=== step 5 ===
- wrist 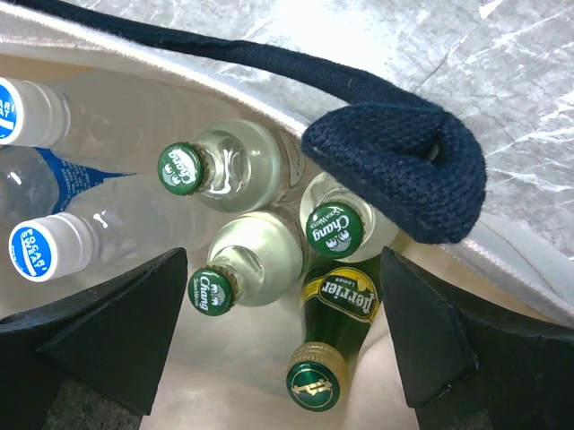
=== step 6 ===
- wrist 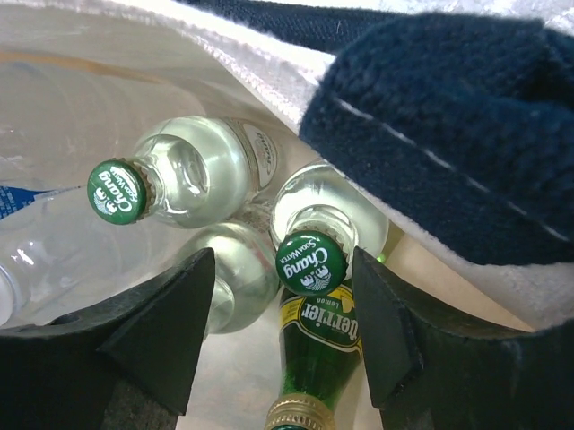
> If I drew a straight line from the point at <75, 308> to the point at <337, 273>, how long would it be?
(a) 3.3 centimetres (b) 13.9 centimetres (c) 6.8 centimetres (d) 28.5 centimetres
(b)
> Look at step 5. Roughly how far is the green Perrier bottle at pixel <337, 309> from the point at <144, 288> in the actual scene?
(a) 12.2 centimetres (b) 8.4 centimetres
(a)
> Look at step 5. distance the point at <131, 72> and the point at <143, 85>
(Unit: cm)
1.0 centimetres
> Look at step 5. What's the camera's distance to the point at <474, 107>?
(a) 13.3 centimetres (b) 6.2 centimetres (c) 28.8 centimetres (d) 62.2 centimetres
(c)
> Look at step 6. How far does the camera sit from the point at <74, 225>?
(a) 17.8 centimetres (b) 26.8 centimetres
(a)
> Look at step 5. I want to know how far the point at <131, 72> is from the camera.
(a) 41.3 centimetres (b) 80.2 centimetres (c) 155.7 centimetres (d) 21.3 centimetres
(d)
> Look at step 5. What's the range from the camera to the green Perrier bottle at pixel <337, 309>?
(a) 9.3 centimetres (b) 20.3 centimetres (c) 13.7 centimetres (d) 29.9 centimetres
(b)
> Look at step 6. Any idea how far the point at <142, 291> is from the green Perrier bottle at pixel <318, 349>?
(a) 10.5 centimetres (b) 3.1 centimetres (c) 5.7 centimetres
(a)
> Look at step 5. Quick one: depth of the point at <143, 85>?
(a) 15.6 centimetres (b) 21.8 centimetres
(b)
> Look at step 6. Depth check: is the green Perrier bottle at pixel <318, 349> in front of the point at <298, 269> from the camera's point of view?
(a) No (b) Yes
(a)
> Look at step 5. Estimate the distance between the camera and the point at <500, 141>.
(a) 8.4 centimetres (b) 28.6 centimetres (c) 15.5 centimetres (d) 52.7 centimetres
(b)
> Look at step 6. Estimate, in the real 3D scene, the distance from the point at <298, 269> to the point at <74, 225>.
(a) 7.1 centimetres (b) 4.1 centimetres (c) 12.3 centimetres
(c)
